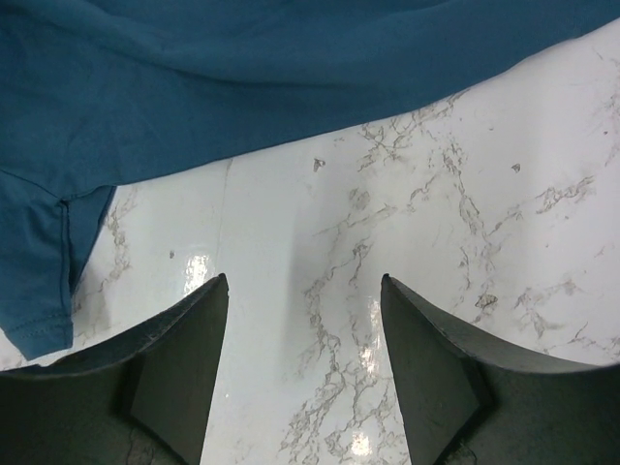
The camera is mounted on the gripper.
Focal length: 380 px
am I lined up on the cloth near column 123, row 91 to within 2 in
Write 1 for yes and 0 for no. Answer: 0
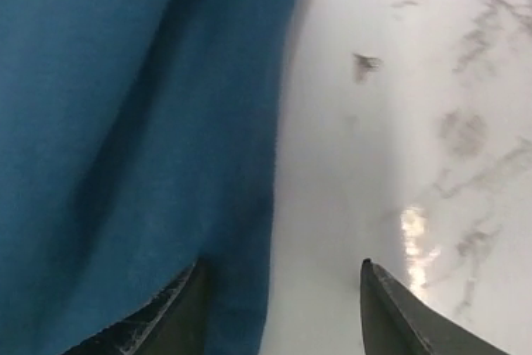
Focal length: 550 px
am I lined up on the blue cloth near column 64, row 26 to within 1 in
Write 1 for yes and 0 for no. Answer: 0
